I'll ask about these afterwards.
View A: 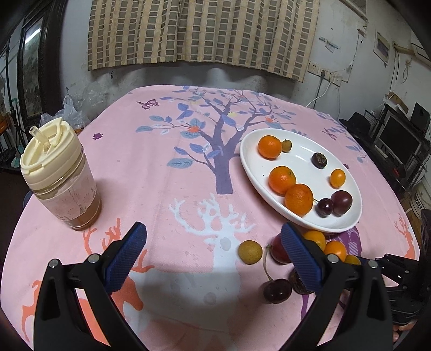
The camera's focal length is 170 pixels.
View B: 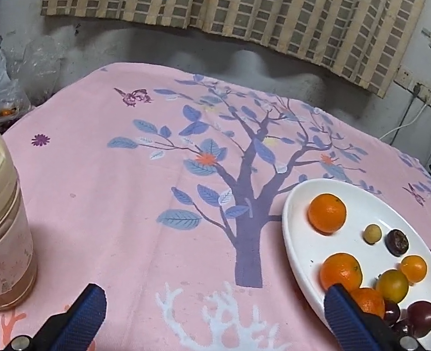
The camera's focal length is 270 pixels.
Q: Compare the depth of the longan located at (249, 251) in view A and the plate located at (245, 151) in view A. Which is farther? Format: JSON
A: {"answer": "plate"}
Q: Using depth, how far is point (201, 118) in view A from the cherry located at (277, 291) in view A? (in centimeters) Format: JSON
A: {"answer_cm": 37.3}
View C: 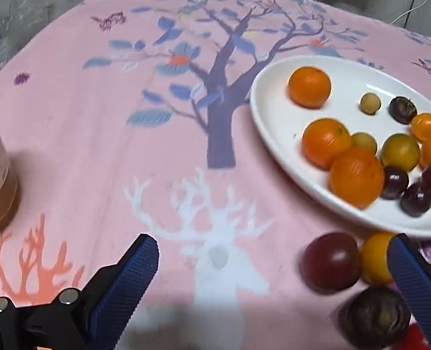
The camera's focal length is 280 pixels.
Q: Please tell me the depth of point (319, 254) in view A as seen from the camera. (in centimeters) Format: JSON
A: {"answer_cm": 6.7}
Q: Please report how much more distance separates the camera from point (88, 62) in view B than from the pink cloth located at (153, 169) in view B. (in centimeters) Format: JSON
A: {"answer_cm": 70.4}
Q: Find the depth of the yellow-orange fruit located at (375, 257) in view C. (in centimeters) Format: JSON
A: {"answer_cm": 14.8}
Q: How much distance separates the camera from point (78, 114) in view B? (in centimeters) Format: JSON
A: {"answer_cm": 35.2}
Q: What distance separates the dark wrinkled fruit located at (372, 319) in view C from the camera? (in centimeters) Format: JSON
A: {"answer_cm": 13.0}
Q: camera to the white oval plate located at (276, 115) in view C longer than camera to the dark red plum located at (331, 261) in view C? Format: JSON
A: {"answer": true}
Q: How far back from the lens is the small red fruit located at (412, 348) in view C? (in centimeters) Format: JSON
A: {"answer_cm": 11.5}
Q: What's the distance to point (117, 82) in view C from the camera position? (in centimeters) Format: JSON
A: {"answer_cm": 29.5}
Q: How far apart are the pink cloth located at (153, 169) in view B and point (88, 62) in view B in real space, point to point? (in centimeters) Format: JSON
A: {"answer_cm": 98.2}
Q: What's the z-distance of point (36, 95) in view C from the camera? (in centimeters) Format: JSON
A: {"answer_cm": 27.3}
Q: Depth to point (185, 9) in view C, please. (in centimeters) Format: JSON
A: {"answer_cm": 44.4}
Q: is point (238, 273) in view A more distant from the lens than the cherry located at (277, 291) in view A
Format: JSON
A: {"answer": true}
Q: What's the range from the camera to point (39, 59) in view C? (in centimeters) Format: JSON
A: {"answer_cm": 32.0}
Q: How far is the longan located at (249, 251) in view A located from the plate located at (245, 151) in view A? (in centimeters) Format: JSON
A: {"answer_cm": 16.4}
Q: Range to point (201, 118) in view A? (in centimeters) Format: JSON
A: {"answer_cm": 38.3}
